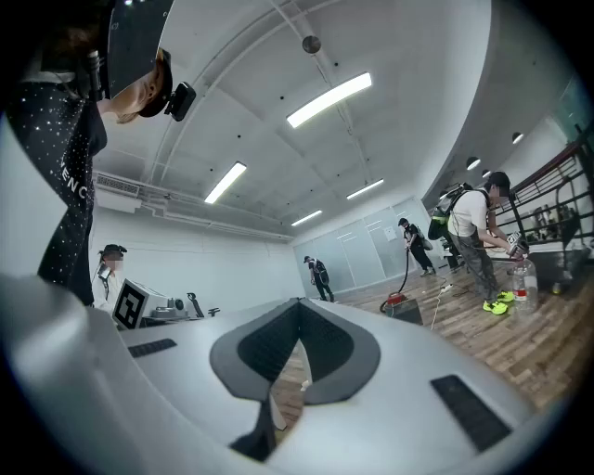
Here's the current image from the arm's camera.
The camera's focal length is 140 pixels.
[request] Estimate the camera's range to the point at (355, 178). Give it in feet. Number only.
[reply] 15.7
[request] Where in the image do you see a canister, and how far from the camera (in feet)? (Use NOT_FOUND if it's out of view.)
[reply] (394, 301), 4.8ft
[request] distance camera the point at (310, 296)
Give it in feet. Number only.
[reply] 19.7
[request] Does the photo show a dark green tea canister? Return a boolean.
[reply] false
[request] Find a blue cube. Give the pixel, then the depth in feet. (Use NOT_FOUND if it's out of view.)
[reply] NOT_FOUND
